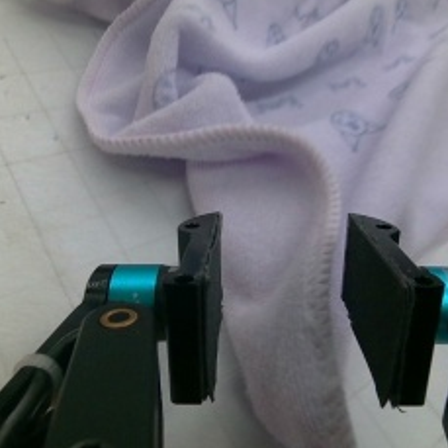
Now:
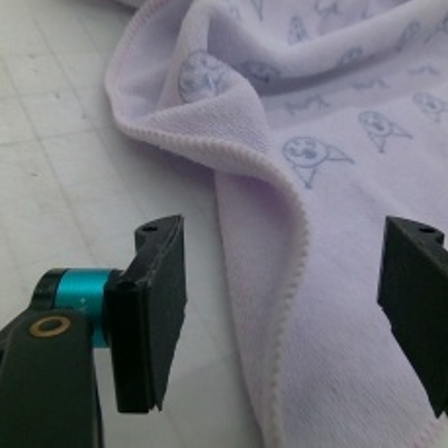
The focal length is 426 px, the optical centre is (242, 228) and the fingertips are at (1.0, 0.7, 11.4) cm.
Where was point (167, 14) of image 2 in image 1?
[139, 27]
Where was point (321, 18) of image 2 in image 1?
[302, 25]
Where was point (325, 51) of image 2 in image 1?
[301, 49]
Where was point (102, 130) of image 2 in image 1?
[74, 151]
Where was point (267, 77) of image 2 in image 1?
[243, 83]
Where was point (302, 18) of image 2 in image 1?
[281, 25]
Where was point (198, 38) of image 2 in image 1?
[168, 51]
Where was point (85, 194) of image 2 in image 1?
[55, 221]
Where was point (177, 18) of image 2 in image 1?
[148, 31]
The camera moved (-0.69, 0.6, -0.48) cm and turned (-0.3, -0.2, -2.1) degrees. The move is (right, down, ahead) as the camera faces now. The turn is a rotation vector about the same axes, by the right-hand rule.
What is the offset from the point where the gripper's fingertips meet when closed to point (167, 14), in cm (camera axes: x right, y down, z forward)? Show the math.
Same point in image 1: (139, 27)
Lens distortion: small
Without the rotation = (139, 27) rotated by (0.3, 0.2, 2.1) degrees = (148, 21)
Disparity in x = 148 - 167 = -19 px
Pixels from centre = 148 - 242 = -94 px
Depth = (focal length * move right - pixels from centre * move ahead) / disparity = (426 * (-0.69) - (-94) * (-0.48)) / (-19) = (-293.94 - 45.12) / (-19) = -339.06 / (-19) = 17.8 cm
Right of the camera = (x - centre x) * depth / focal length = (167 - 242) * 17.8 / 426 = -3.1 cm
Down from the camera = (y - centre y) * depth / focal length = (14 - 228) * 17.8 / 426 = -8.9 cm
Offset = (right, down, depth) - fingertips = (-3.1, -8.9, 17.8) - (1.0, 0.7, 11.4) = (-4.1, -9.6, 6.4) cm
Would closing now pinch that exact spot? no
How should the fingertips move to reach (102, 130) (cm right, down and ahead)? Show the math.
Same point in image 1: (74, 151)
Lens distortion: small
Without the rotation = (74, 151) rotated by (0.3, 0.2, 2.1) degrees = (79, 143)
Disparity in x = 79 - 102 = -23 px
Pixels from centre = 79 - 242 = -163 px
Depth = (focal length * move right - pixels from centre * move ahead) / disparity = (426 * (-0.69) - (-163) * (-0.48)) / (-23) = (-293.94 - 78.24) / (-23) = -372.18 / (-23) = 16.2 cm
Right of the camera = (x - centre x) * depth / focal length = (102 - 242) * 16.2 / 426 = -5.3 cm
Down from the camera = (y - centre y) * depth / focal length = (130 - 228) * 16.2 / 426 = -3.7 cm
Offset = (right, down, depth) - fingertips = (-5.3, -3.7, 16.2) - (1.0, 0.7, 11.4) = (-6.3, -4.4, 4.8) cm
Would closing now pinch that exact spot? no
